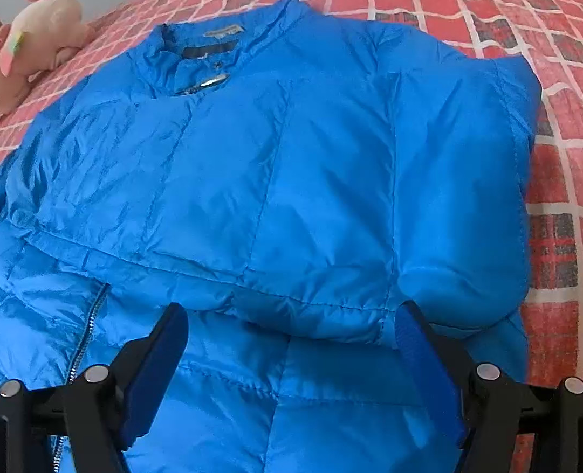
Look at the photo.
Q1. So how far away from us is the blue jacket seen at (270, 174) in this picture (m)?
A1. about 0.175 m

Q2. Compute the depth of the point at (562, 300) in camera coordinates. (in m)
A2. about 0.127 m

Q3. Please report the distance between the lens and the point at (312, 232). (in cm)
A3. about 15.7 cm

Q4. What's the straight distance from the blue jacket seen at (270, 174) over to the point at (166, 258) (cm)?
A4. about 7.3 cm

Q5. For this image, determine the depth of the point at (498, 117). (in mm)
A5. about 128 mm

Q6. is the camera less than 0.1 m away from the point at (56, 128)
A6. no

